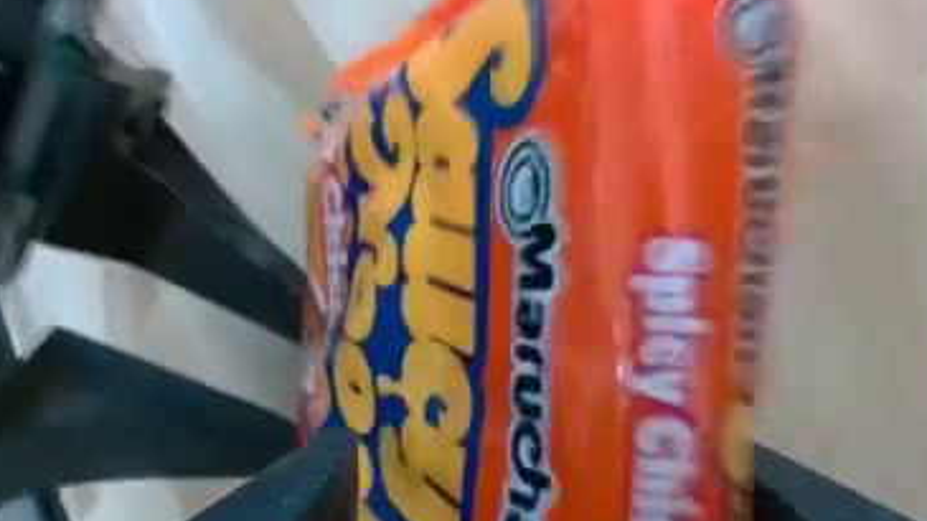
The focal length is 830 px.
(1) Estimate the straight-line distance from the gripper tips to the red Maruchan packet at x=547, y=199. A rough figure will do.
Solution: around 0.04 m
